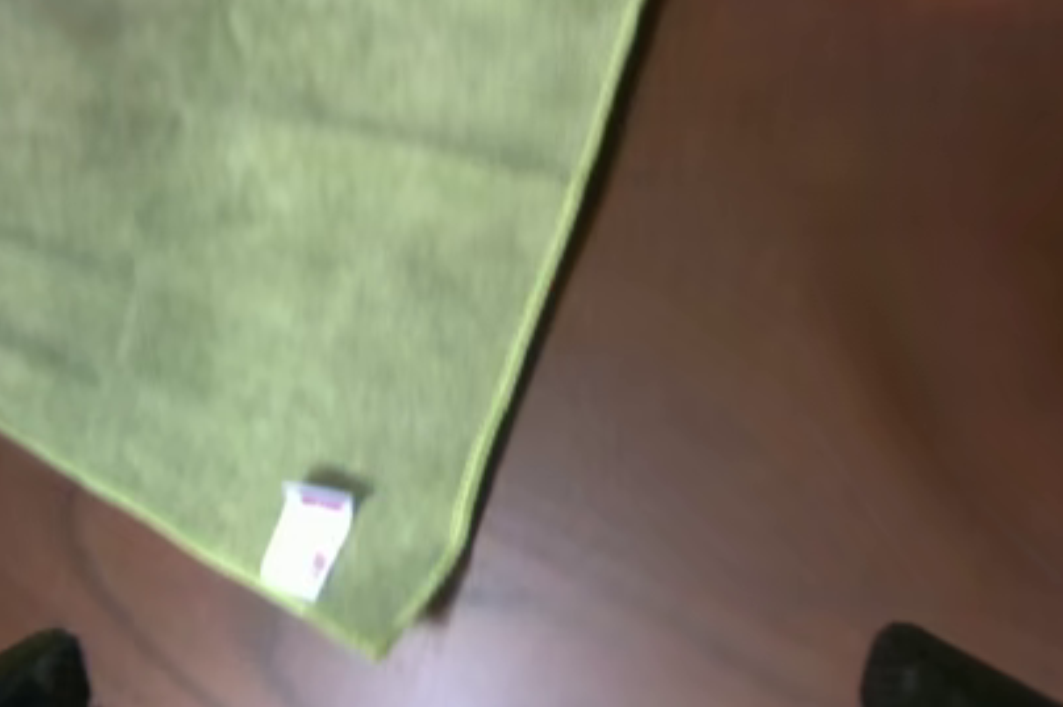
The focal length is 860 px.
(1) Along whichever side is longest, how long is the white tag @ column 317, row 519, in metres?
Solution: approximately 0.035 m
